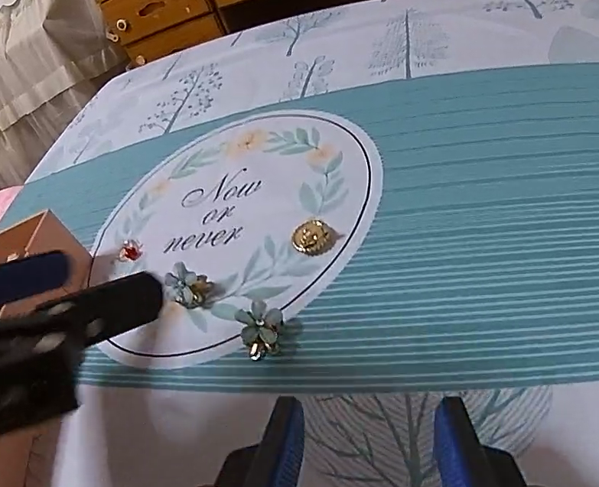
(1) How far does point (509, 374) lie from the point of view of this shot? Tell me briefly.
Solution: The camera is 152 millimeters from point (509, 374).
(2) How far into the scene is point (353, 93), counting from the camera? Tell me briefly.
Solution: About 322 millimeters from the camera.
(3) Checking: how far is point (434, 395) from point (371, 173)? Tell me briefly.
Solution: Just about 134 millimeters.
